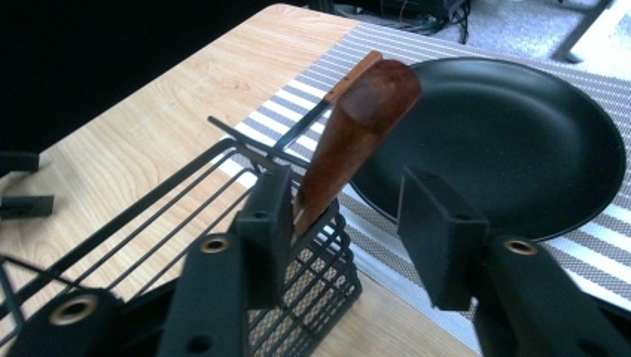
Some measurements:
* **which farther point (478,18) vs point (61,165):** Point (478,18)
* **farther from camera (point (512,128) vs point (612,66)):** Point (612,66)
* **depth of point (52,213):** 345mm
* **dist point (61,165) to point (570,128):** 538mm
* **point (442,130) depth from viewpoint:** 297mm
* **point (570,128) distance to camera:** 263mm
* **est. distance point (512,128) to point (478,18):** 1502mm
